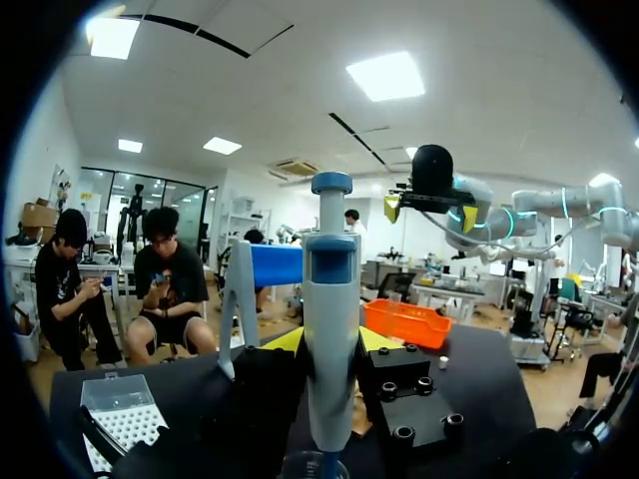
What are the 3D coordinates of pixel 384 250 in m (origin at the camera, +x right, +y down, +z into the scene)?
(1.467, 0.032, 5.536)

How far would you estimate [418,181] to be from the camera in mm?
294

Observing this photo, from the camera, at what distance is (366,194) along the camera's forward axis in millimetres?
5535

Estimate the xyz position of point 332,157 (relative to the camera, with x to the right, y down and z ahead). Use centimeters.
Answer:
(5.8, -170.2, 364.0)

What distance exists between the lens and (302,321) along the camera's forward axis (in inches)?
102.90

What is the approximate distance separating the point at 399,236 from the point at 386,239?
1.244 ft

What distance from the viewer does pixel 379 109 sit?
201.5 centimetres

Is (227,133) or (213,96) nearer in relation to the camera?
(213,96)

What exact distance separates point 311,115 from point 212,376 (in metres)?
2.799

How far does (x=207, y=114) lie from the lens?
2115 mm

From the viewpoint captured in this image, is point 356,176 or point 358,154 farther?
point 356,176

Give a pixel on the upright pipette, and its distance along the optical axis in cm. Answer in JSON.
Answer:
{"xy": [331, 329], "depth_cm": 9.4}

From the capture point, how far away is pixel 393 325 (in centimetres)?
61.7

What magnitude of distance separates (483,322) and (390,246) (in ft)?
10.345

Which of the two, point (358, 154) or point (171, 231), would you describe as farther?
point (358, 154)

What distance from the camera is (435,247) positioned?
476.0cm

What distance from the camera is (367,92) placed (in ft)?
5.443

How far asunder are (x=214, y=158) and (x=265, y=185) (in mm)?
1697
